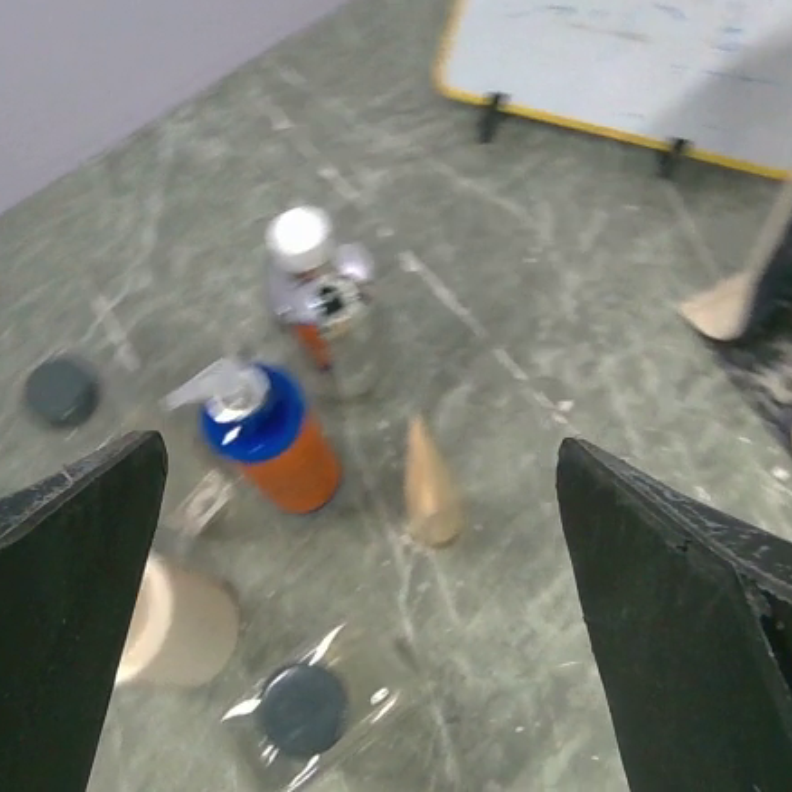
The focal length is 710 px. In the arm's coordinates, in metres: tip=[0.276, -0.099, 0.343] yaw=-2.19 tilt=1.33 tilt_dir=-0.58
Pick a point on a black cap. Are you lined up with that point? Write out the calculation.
Black cap: pixel (304, 697)
Spot straight below the gripper: (440, 624)
Error right in the image ≈ -0.047 m
Error up in the image ≈ -0.044 m
Image right, in the arm's axes = (cos(yaw), sin(yaw)) = (cos(-2.19), sin(-2.19)) = (-0.580, -0.814)
Image up, in the arm's axes = (-sin(yaw), cos(yaw)) = (0.814, -0.580)
Move = error right × image right + error up × image up = -0.047 × (-0.580, -0.814) + (-0.044) × (0.814, -0.580) = (-0.009, 0.064) m
New position = tip + move = (0.276, -0.099) + (-0.009, 0.064) = (0.267, -0.035) m
Length of the move = √((-0.009)² + 0.064²) = 0.065 m
Lined up (within 0.02 m)? 0.065 ≥ 0.02, so no
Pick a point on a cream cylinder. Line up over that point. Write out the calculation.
Cream cylinder: pixel (183, 624)
Spot straight below the gripper: (440, 624)
Error right in the image ≈ -0.131 m
Error up in the image ≈ -0.010 m
Image right, in the arm's axes = (cos(yaw), sin(yaw)) = (cos(-2.19), sin(-2.19)) = (-0.580, -0.814)
Image up, in the arm's axes = (-sin(yaw), cos(yaw)) = (0.814, -0.580)
Move = error right × image right + error up × image up = -0.131 × (-0.580, -0.814) + (-0.010) × (0.814, -0.580) = (0.068, 0.112) m
New position = tip + move = (0.276, -0.099) + (0.068, 0.112) = (0.344, 0.013) m
Length of the move = √(0.068² + 0.112²) = 0.131 m
Already lined up (within 0.02 m)? 0.131 ≥ 0.02, so no
